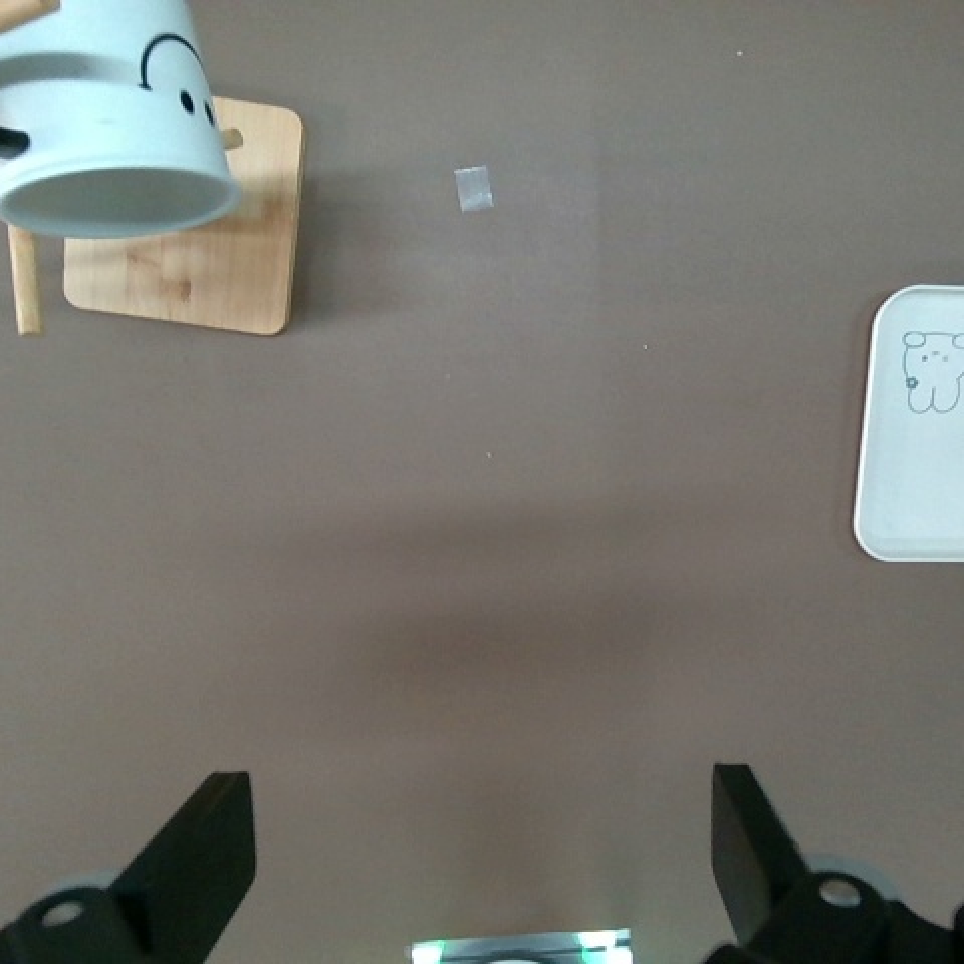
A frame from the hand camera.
The cup appears at a camera distance of 0.281m.
To be aimed dead at the cup, I should move in my camera view up.
With respect to the gripper tips, the lateral displacement of the cup is 0.151m to the left.
